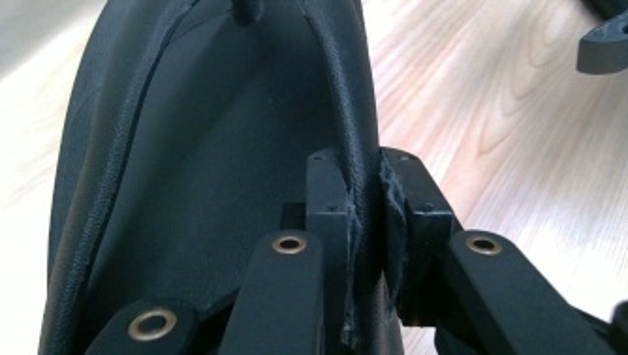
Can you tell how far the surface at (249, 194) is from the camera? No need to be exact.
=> Depth: 14 cm.
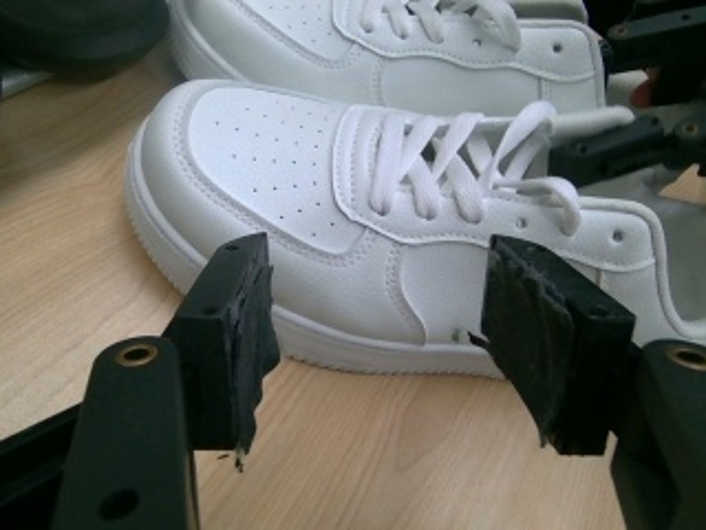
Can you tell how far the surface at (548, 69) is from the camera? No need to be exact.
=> Depth: 21 cm.
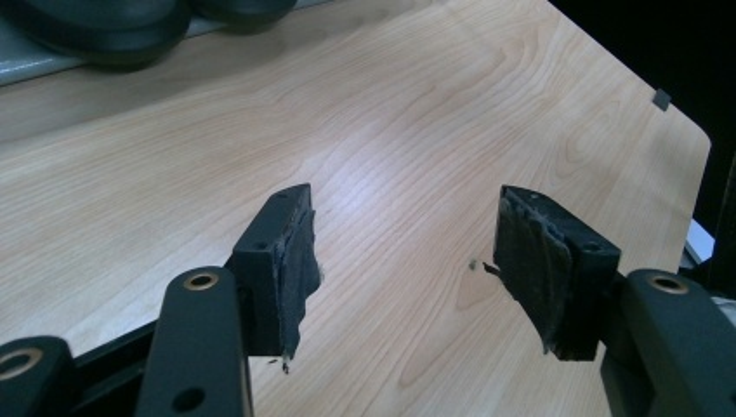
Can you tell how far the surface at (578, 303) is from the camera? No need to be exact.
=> Depth: 7 cm.
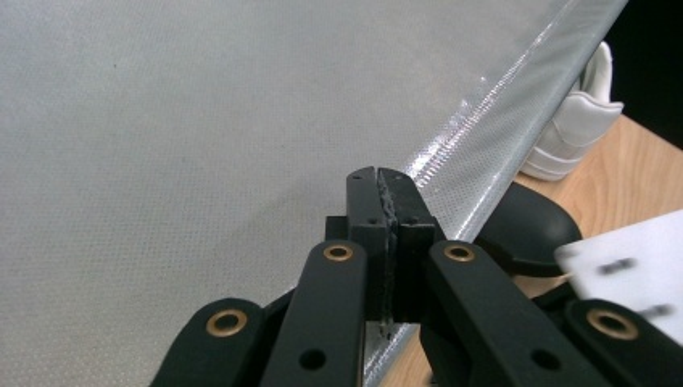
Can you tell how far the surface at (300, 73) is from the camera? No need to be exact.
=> Depth: 17 cm.
